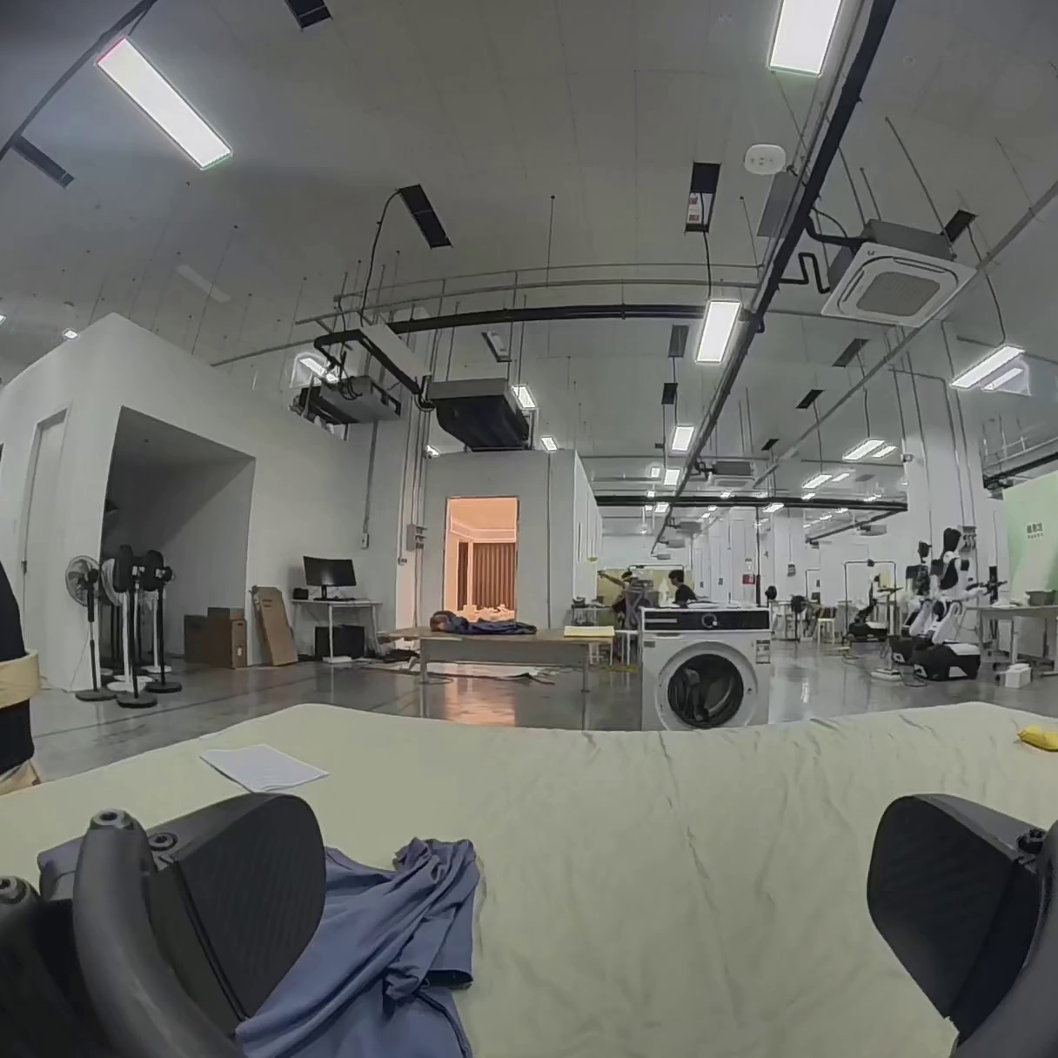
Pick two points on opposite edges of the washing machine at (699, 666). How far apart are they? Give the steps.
Real size ≈ 59.4 cm
Endpoints: (640, 666), (770, 666)
Size in the image = 770 − 640 = 130 px
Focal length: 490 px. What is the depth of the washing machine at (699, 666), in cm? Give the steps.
Depth = focal length × real size ÷ size in the image = 490 × 59.4 ÷ 130 = 223.9 cm
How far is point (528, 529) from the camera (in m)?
7.207
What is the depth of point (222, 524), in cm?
454.1
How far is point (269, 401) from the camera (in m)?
4.756
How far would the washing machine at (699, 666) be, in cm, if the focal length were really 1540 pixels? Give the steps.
Depth = focal length × real size ÷ size in the image = 1540 × 59.4 ÷ 130 = 703.7 cm
